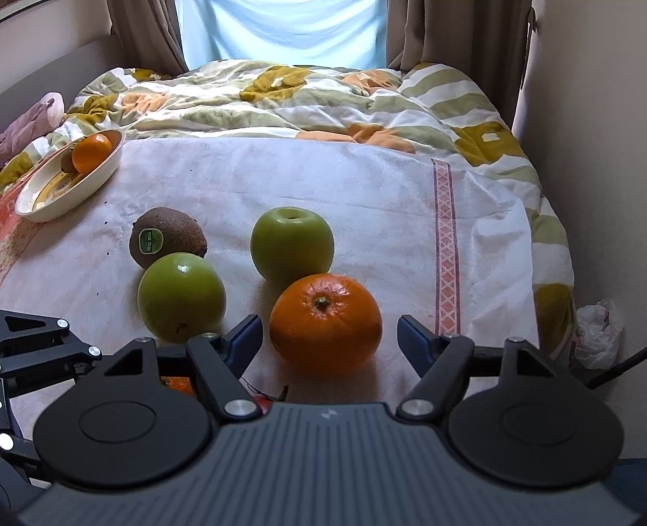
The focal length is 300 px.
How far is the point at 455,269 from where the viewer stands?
0.690 ft

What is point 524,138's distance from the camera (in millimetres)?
998

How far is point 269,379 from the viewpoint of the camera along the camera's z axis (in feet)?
0.53

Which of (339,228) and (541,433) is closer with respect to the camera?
(541,433)

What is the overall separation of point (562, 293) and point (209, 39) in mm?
1880

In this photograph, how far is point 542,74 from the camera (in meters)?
0.77

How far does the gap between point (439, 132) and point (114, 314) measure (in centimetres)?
73.8

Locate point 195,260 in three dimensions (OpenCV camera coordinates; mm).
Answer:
(-77, 7, 164)

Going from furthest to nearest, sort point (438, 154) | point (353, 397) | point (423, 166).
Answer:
point (438, 154), point (423, 166), point (353, 397)

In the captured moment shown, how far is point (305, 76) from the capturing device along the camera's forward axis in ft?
2.85

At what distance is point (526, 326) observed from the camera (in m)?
0.12

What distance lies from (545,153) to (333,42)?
1.09m

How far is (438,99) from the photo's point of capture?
86.1 cm

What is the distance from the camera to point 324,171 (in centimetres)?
29.7

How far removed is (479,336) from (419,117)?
2.260ft

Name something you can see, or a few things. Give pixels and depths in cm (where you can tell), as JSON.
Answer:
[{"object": "rumpled flowered quilt", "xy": [307, 96], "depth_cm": 79.3}, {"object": "large orange", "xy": [325, 319], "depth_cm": 11.9}, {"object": "plastic bag", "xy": [598, 331]}, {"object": "mandarin", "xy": [91, 152], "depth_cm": 29.0}, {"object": "cream bowl", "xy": [41, 208]}]

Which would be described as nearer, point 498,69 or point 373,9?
point 498,69

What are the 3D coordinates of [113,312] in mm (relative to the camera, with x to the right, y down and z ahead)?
(-164, 49, 186)
